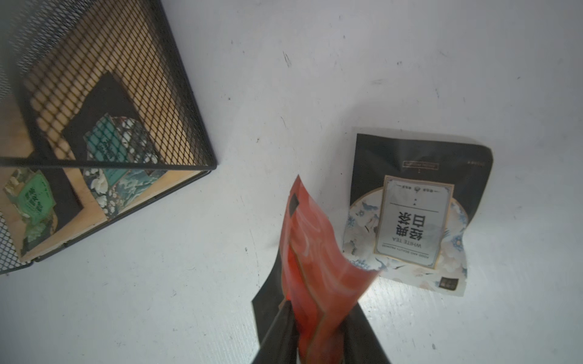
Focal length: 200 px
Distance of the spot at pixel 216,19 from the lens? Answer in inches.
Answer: About 6.1 inches from the camera.
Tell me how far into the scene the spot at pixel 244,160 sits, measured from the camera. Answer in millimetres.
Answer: Looks like 161 millimetres.
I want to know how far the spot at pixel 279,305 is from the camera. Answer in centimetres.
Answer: It's 9.1 centimetres away.
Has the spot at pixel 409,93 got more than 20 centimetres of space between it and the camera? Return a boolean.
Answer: False
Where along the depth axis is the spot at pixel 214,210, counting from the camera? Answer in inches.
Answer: Approximately 6.8 inches.
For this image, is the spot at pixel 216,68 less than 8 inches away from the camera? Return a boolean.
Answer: True
